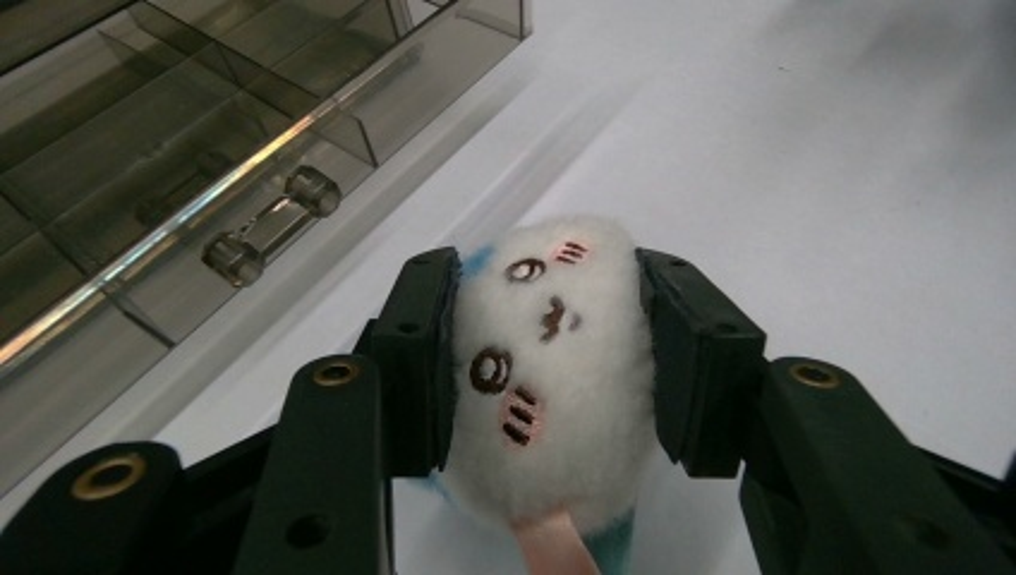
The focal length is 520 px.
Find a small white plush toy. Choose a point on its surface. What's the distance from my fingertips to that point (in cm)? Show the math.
Where the fingertips would meet: pixel (552, 322), depth ≈ 11.4 cm
Small white plush toy: pixel (552, 437), depth ≈ 7.8 cm
Forward = object depth − fingertip depth = 7.8 − 11.4 = -3.6 cm
Right of the fingertips ≈ -0.3 cm
Down from the fingertips ≈ 1.5 cm
Total distance = √(forward² + right² + down²) = √((-3.6)² + (-0.3)² + 1.5²) = 3.9 cm
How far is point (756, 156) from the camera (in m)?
0.18
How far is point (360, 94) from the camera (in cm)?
13.3
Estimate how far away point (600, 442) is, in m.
0.08
